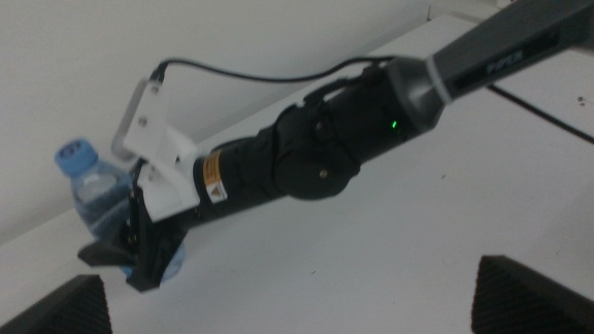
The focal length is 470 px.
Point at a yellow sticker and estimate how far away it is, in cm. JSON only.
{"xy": [211, 176], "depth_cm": 37.9}
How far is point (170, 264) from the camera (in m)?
0.463
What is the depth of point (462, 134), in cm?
65.8
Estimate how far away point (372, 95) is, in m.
0.303
